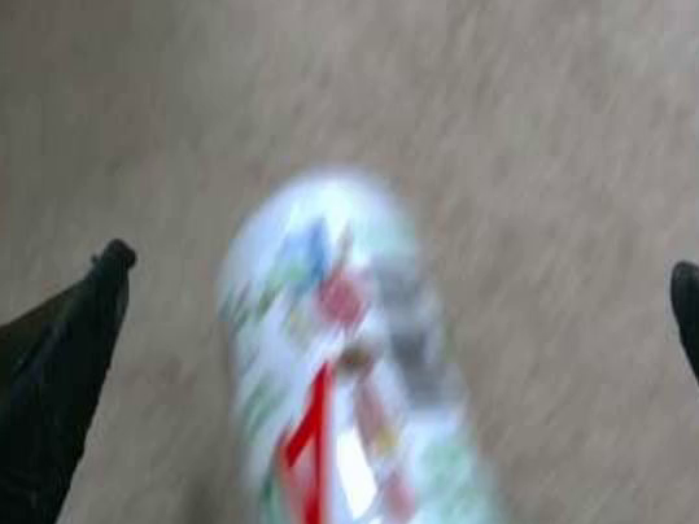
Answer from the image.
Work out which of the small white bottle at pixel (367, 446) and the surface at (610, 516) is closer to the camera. small white bottle at pixel (367, 446)
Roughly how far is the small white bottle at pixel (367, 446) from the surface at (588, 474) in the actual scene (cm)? 8.4
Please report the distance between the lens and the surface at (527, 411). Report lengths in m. 0.173
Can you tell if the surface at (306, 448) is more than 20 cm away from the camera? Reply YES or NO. NO.
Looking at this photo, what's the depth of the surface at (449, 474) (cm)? 11.4
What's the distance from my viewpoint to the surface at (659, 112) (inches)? 9.0
